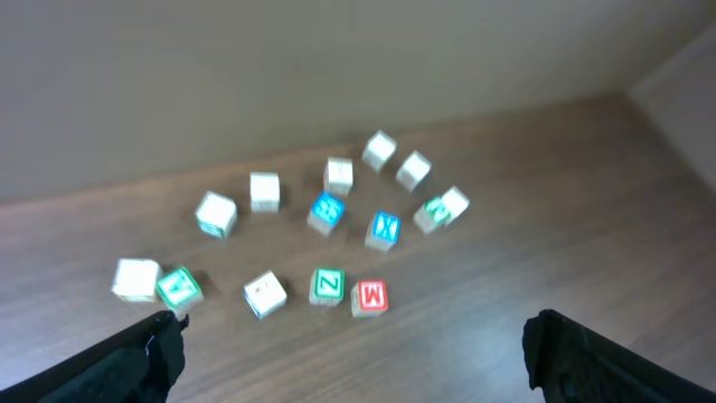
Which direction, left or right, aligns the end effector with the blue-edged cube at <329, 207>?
left

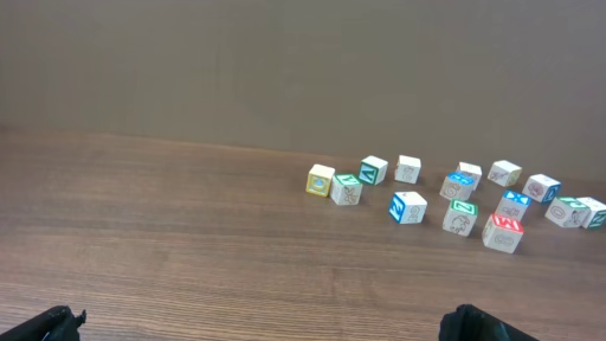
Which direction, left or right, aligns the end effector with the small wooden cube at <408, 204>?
right

